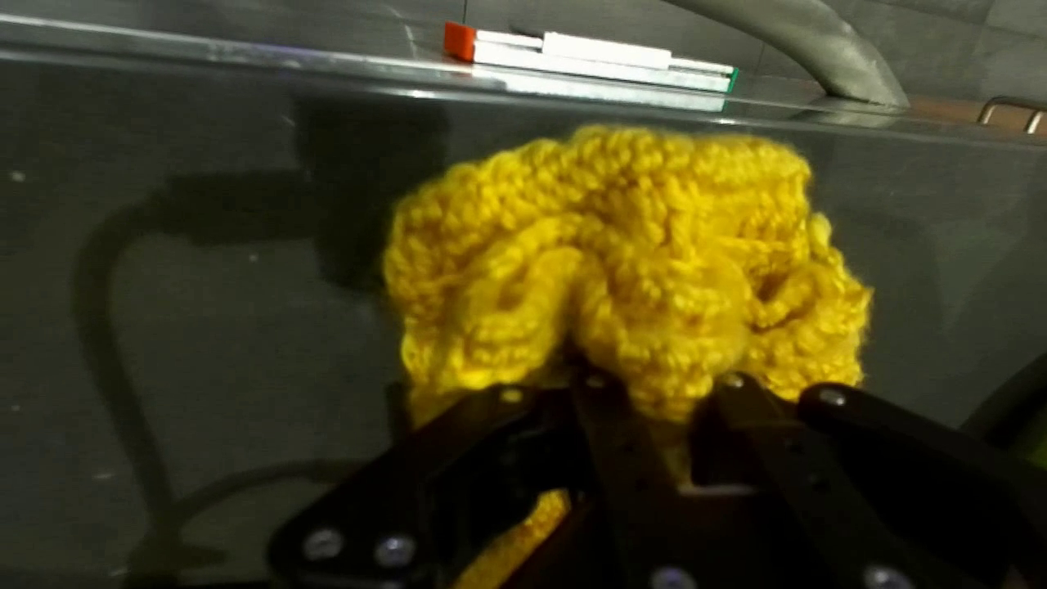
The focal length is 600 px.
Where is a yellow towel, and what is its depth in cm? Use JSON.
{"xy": [626, 242], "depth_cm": 13.2}
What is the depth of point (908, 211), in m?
0.205
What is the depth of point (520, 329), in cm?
12.6
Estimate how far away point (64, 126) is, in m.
0.111
